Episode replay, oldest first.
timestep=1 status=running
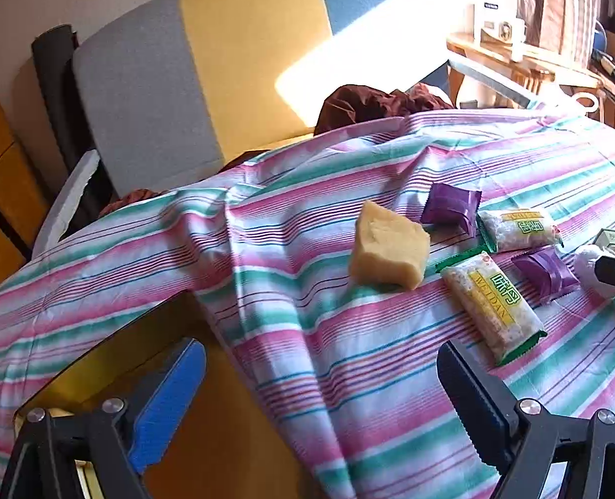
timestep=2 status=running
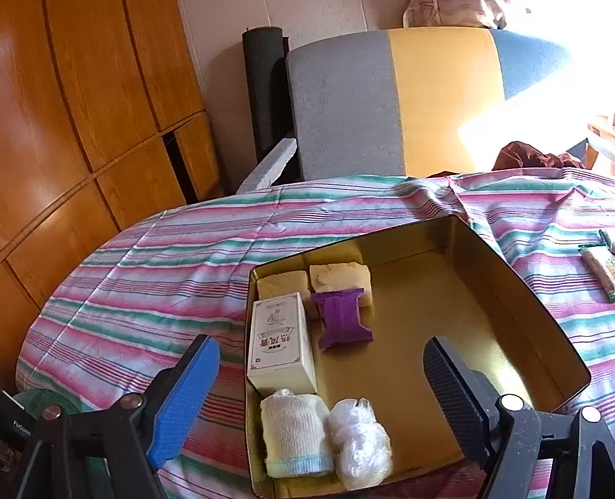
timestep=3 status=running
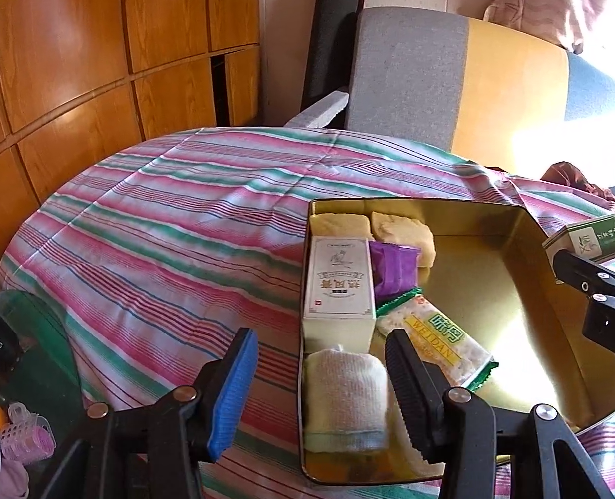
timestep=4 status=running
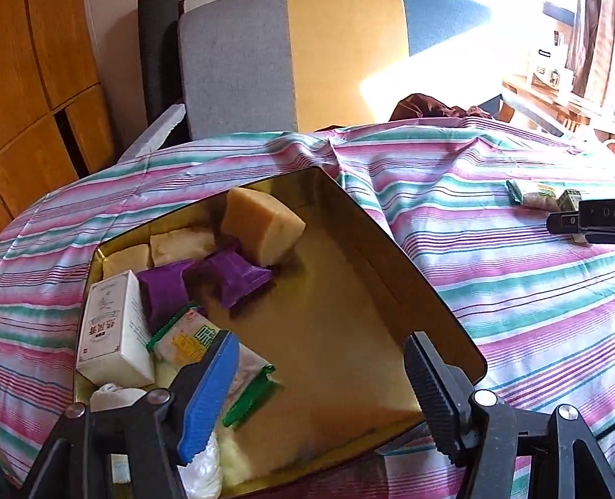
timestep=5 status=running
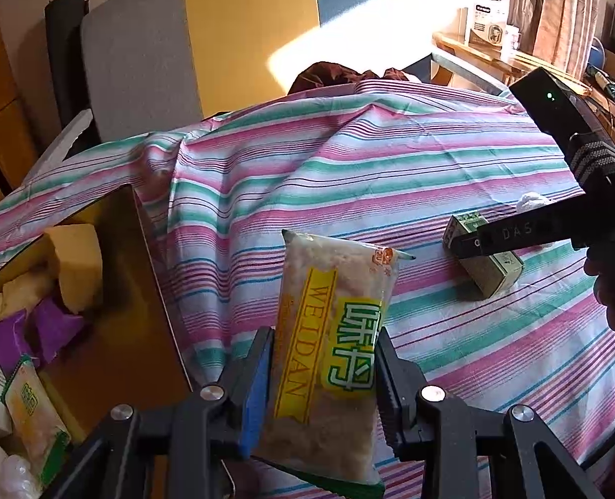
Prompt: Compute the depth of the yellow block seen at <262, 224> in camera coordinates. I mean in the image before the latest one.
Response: 274 mm

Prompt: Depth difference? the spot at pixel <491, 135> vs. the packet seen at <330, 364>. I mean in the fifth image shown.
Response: 294 mm

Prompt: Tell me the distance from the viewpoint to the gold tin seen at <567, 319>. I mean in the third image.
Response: 233 mm

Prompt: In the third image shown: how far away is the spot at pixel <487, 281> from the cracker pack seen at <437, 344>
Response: 133 mm

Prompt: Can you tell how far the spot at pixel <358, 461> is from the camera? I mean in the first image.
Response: 174 mm

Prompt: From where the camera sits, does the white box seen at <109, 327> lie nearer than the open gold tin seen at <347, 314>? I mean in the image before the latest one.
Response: yes

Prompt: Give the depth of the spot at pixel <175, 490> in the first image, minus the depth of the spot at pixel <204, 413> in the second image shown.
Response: -103 mm

